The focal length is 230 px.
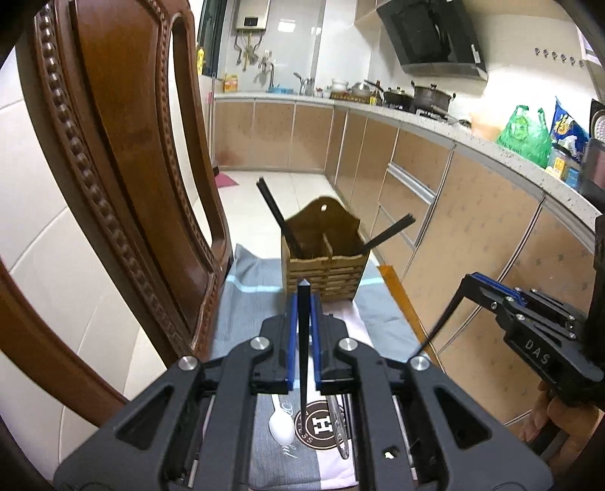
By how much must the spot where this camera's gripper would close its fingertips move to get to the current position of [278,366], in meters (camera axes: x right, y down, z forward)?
(-0.008, 0.006, -0.064)

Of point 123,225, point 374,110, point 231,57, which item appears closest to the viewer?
point 123,225

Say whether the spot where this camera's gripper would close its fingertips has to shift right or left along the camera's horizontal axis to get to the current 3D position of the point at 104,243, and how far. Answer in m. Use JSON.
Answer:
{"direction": "left", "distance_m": 0.157}

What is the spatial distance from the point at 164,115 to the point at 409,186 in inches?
38.11

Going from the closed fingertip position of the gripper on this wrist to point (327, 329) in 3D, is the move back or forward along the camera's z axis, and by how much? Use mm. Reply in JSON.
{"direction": "back", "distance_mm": 43}

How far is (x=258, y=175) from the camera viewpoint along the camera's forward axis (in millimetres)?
2200

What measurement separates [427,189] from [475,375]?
2.402 ft

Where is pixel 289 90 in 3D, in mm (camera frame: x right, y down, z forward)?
(-137, -1461, 1939)

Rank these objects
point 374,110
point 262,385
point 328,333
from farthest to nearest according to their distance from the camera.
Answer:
point 374,110, point 328,333, point 262,385

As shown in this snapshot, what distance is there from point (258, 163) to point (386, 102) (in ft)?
4.420

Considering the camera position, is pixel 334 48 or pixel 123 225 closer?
pixel 123 225

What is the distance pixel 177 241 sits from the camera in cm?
25.5

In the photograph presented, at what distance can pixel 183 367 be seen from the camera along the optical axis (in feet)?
0.188

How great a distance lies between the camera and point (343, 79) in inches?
76.45

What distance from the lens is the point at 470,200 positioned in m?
0.608

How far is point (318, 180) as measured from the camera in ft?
7.292

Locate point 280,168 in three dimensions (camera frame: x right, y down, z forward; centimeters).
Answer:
(-23.1, -72.6, 228.6)

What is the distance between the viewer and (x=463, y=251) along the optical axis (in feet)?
2.128

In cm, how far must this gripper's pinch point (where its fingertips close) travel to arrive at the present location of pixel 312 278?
27.0

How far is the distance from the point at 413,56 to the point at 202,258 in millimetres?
1954

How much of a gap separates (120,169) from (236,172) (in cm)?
220.7

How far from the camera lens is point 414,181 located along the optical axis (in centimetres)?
90.2

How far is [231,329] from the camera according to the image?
38.2cm

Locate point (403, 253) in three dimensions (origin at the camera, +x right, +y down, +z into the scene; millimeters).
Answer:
(472, 63, 1020)

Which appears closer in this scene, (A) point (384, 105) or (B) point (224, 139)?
(A) point (384, 105)

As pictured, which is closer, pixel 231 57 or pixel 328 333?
pixel 328 333

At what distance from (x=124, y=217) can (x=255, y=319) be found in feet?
1.015
